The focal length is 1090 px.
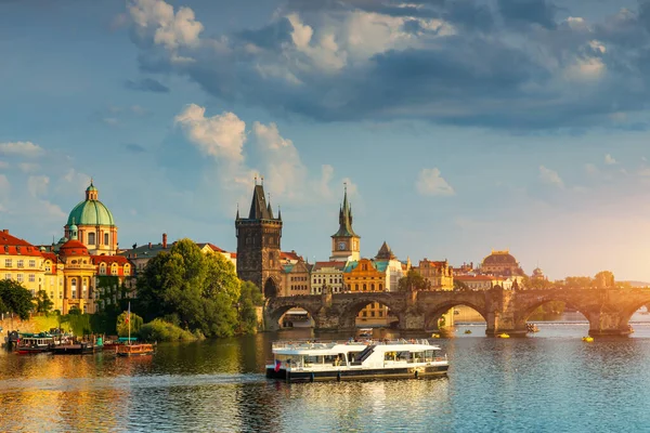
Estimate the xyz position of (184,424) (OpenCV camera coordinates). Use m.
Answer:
(-9.76, 14.51, 75.94)

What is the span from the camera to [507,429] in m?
75.4

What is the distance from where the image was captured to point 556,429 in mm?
75750

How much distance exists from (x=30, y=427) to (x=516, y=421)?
112 ft

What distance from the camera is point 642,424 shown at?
77.7m

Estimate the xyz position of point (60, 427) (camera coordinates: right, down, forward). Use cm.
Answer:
(-1813, 1442, 7469)

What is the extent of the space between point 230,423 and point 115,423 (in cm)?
800

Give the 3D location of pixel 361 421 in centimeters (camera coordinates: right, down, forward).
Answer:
(257, 1456, 7738)

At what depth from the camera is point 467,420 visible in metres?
78.6

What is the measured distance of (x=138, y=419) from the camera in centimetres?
7812

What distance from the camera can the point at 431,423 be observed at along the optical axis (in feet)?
251

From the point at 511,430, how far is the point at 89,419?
29.8 m

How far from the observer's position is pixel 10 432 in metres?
72.5

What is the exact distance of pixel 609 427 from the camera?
76875mm

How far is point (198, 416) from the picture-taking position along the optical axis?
79.6 metres

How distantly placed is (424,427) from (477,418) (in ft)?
19.9

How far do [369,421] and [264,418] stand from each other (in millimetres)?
7693

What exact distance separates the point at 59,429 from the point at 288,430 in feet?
51.0
